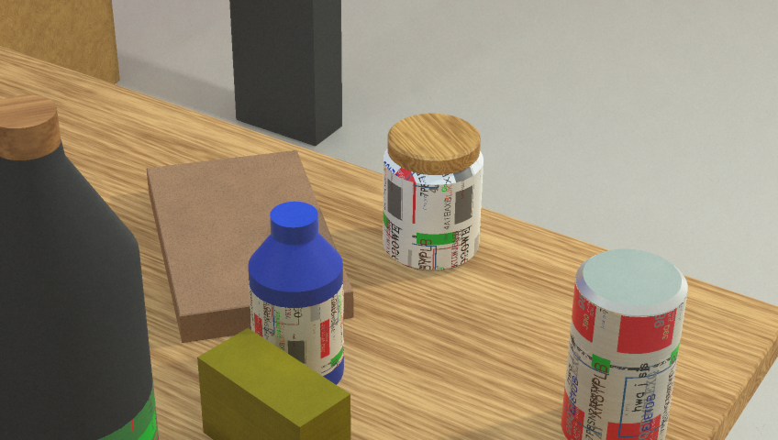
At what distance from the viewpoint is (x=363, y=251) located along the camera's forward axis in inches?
42.86

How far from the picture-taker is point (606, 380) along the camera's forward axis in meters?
0.86

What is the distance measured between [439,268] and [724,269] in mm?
1204

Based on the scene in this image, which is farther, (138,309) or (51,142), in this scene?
(138,309)

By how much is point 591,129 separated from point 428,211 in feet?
5.02

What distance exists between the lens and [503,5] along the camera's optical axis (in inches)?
115.94

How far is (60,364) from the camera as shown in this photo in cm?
65.1

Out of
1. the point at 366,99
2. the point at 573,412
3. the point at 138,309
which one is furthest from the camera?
the point at 366,99

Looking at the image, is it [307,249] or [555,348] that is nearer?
[307,249]

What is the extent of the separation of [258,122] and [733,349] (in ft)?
5.25

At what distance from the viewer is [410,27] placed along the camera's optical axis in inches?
112.40

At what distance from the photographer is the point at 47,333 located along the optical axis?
0.64 m

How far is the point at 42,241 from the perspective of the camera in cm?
63.2

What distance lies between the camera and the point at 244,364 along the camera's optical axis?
34.59 inches

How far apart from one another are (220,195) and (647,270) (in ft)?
1.24

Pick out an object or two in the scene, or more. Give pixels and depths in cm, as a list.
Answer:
- can (623, 346): 84.3 cm
- block (267, 394): 85.5 cm

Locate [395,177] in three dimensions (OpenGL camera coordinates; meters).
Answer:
(0.005, 0.030, -1.031)

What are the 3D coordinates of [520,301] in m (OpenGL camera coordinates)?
(0.094, -0.058, -1.038)
